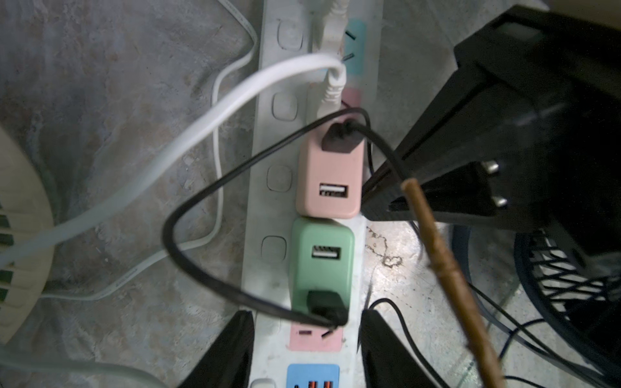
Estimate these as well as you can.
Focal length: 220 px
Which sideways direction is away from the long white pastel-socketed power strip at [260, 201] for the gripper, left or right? Right
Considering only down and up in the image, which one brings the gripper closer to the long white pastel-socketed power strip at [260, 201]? Up
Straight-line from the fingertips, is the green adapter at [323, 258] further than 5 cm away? Nope
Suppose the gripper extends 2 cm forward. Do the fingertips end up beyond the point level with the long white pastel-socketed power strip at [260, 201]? Nope
